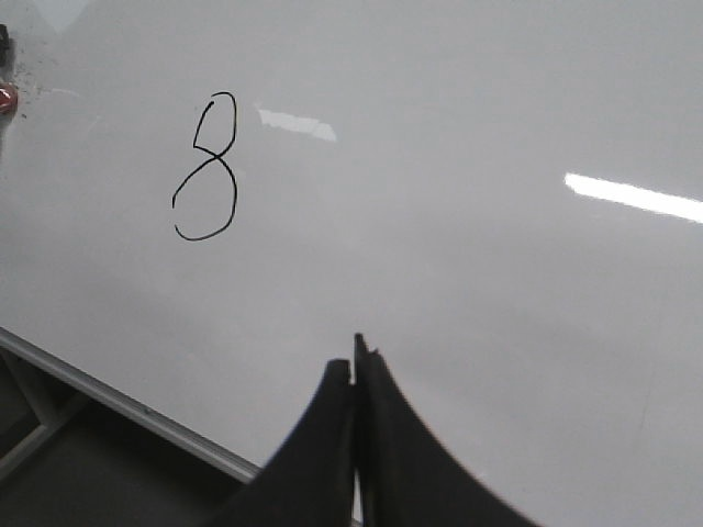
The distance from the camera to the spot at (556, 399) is 0.337 m.
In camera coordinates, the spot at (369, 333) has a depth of 0.390 m.
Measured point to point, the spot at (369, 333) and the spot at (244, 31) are 0.253 m apart.
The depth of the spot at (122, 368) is 0.500 m.
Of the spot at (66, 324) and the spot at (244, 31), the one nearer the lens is the spot at (244, 31).
